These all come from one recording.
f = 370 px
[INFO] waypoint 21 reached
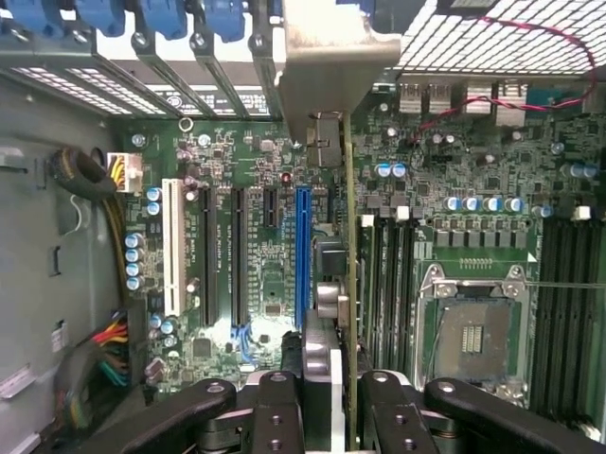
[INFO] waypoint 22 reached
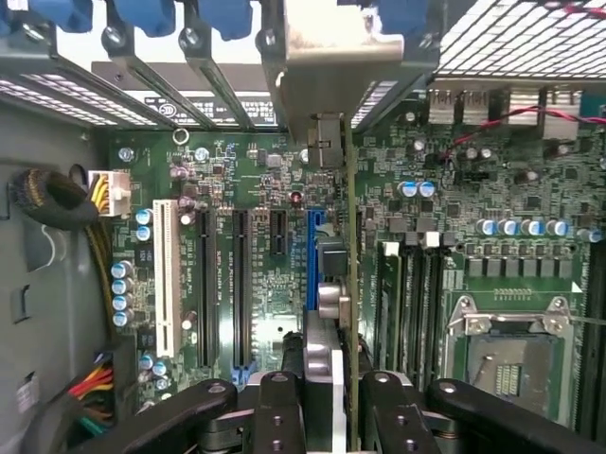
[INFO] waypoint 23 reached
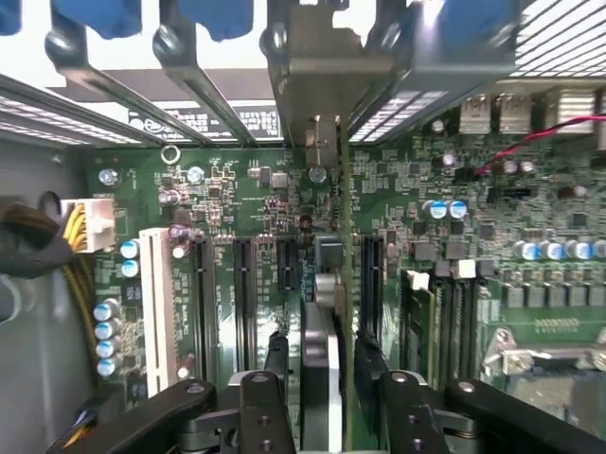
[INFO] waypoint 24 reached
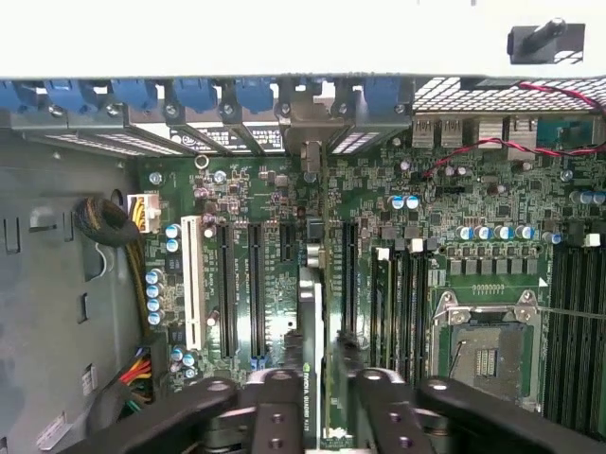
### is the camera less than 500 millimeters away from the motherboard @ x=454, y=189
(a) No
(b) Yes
(b) Yes

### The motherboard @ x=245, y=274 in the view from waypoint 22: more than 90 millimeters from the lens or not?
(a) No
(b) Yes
(b) Yes

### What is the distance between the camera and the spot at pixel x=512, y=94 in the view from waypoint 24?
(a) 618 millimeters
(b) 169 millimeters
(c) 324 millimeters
(b) 169 millimeters

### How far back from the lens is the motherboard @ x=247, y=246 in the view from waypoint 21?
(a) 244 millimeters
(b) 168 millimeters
(a) 244 millimeters

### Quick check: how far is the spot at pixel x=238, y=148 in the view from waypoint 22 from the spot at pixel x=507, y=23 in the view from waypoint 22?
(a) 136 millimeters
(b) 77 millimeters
(a) 136 millimeters

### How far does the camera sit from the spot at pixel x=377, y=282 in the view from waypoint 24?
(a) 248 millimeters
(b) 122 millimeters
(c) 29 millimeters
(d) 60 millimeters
(a) 248 millimeters

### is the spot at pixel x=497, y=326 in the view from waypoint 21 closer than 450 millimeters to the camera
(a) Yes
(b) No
(a) Yes

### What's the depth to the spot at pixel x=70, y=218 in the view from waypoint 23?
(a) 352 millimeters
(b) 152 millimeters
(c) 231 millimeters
(b) 152 millimeters

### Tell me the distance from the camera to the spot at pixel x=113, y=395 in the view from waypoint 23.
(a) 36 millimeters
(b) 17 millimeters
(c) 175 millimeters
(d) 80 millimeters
(c) 175 millimeters

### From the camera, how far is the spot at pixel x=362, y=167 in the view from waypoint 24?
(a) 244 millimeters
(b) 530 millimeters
(a) 244 millimeters

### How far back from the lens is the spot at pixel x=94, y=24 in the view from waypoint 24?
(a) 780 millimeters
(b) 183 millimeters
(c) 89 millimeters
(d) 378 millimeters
(c) 89 millimeters

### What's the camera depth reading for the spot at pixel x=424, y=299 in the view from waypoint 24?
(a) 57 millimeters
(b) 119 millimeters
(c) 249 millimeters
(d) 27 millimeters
(c) 249 millimeters

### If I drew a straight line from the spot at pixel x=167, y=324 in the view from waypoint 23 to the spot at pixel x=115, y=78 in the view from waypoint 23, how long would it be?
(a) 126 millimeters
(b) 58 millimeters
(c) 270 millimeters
(a) 126 millimeters

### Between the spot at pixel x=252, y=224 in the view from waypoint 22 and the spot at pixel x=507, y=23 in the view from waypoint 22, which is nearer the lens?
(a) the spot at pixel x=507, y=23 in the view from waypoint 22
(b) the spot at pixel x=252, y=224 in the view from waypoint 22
(a) the spot at pixel x=507, y=23 in the view from waypoint 22

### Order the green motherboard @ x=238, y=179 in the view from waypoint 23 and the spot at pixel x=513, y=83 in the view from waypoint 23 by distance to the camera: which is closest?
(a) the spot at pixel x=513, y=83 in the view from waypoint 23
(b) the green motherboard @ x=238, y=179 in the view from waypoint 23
(a) the spot at pixel x=513, y=83 in the view from waypoint 23

